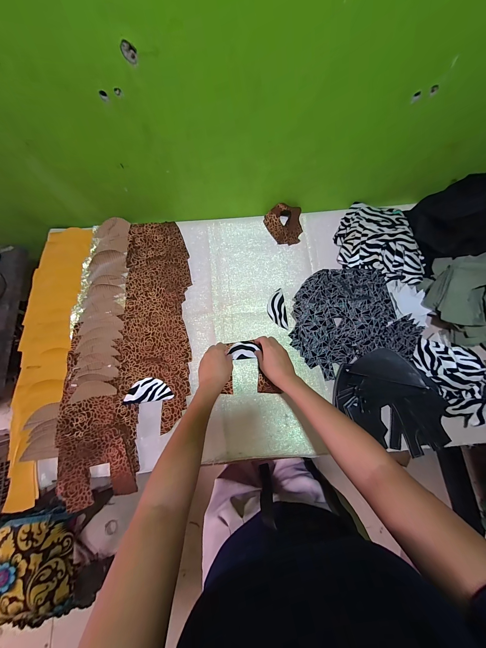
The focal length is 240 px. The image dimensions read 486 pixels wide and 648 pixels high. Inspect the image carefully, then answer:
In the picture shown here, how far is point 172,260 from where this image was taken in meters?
0.619

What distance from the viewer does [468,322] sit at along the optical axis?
513 mm

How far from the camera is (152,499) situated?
28.7cm

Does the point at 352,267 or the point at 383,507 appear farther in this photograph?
the point at 352,267

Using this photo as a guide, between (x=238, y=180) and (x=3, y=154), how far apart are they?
462 millimetres

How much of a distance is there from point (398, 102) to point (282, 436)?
691mm

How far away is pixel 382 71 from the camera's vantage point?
1.354 ft

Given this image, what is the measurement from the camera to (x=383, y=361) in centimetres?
50.2

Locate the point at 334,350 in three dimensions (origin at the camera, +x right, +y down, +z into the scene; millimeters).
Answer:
(214, 62, 553)

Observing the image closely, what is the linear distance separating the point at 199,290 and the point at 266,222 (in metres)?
0.262

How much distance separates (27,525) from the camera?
0.808 meters

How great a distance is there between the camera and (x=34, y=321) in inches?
21.57

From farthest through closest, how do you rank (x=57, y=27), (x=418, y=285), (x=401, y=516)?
1. (x=418, y=285)
2. (x=57, y=27)
3. (x=401, y=516)

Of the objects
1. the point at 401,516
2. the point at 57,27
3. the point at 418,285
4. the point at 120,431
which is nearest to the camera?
the point at 401,516

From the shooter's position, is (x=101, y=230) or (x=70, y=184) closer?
(x=70, y=184)

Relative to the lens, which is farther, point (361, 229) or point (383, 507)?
point (361, 229)

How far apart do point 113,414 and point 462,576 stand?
567 mm

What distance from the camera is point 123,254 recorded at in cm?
61.7

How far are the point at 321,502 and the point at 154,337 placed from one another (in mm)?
510

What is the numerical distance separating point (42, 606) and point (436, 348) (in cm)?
137.6

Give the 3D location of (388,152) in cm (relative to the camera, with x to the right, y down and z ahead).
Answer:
(32.2, -38.1, 52.4)

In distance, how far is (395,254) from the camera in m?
0.592

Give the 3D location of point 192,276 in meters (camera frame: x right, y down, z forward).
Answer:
(-0.131, -0.123, 0.610)
